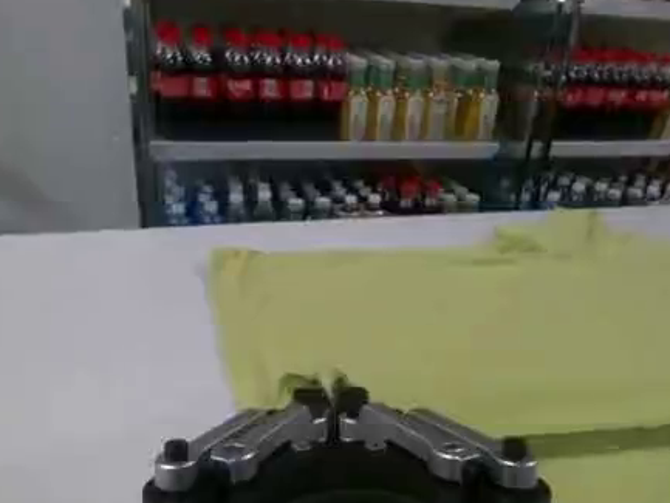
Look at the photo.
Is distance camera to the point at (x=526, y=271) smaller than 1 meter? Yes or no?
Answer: Yes.
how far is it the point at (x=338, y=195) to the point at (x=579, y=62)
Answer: Around 0.743 meters, point to point.
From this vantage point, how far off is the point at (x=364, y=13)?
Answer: Around 1.522 meters.
